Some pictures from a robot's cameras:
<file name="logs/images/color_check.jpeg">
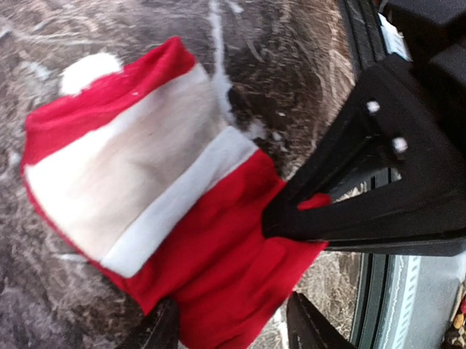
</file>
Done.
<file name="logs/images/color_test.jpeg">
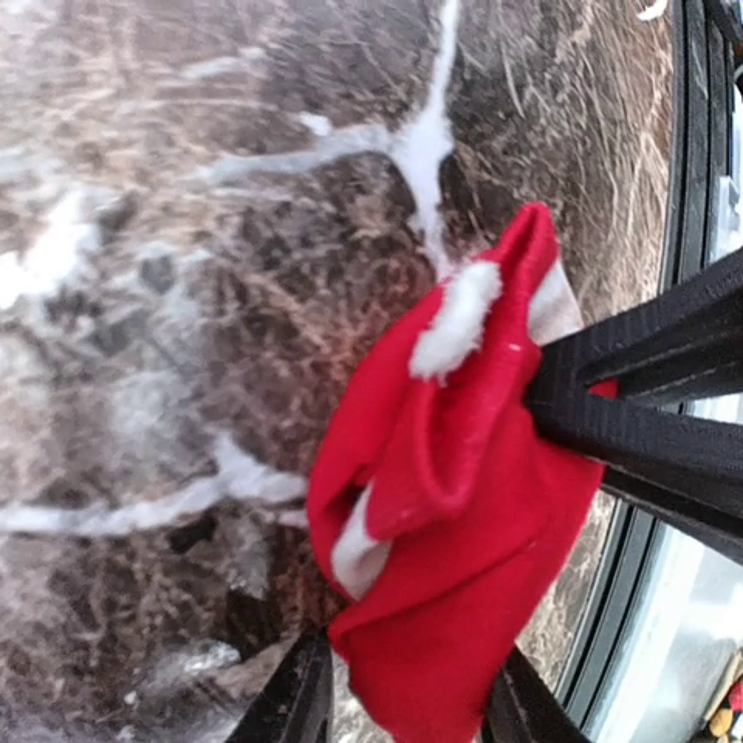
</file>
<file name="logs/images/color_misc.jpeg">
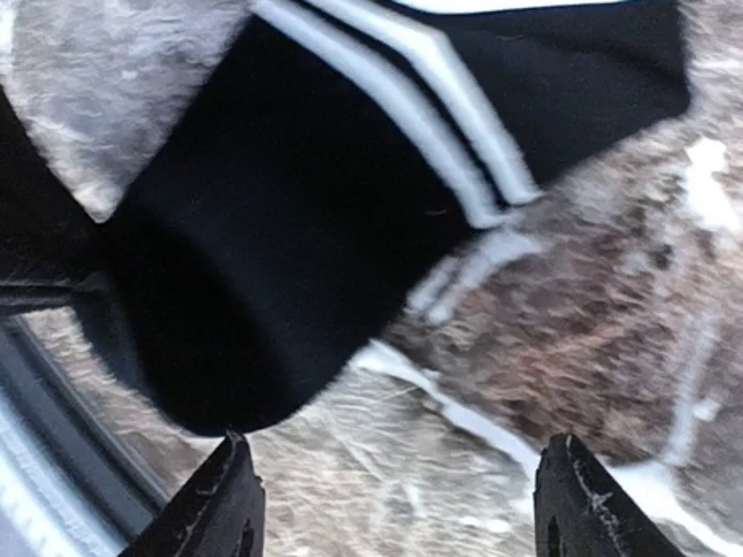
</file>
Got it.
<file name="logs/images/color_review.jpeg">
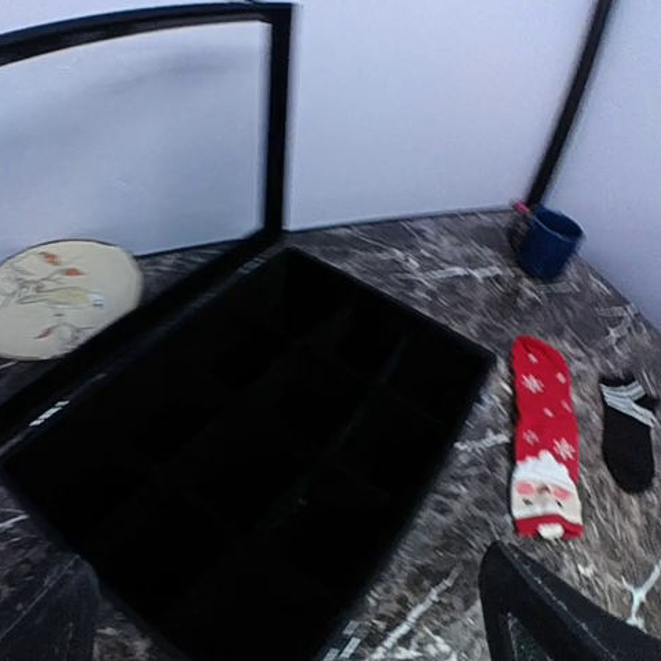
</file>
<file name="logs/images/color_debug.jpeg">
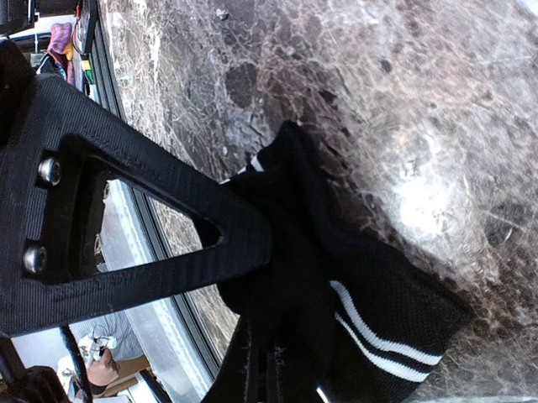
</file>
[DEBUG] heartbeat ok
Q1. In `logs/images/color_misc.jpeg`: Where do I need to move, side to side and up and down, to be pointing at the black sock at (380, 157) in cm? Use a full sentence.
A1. The alignment correction needed for the black sock at (380, 157) in the tool frame is 0.4 cm left and 4.7 cm up.

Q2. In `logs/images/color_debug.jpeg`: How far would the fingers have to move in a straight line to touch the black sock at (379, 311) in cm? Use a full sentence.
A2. The gap between the jaw tips and the black sock at (379, 311) is about 4.7 cm.

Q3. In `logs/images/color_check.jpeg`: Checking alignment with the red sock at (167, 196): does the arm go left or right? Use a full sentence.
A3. For alignment with the red sock at (167, 196), the direction of travel is left.

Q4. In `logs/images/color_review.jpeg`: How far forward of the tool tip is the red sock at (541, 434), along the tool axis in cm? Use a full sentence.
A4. Along the tool axis, the red sock at (541, 434) sits beyond the tool tip by 27.9 cm.

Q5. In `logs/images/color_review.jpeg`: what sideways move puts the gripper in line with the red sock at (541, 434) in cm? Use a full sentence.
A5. The sideways correction needed to align the end effector with the red sock at (541, 434) is 26.1 cm right.

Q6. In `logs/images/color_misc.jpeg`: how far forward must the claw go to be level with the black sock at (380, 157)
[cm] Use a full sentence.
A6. The gripper's remaining advance to be level with the black sock at (380, 157) is 5.4 cm.

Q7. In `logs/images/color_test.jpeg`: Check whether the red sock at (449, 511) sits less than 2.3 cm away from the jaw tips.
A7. nope

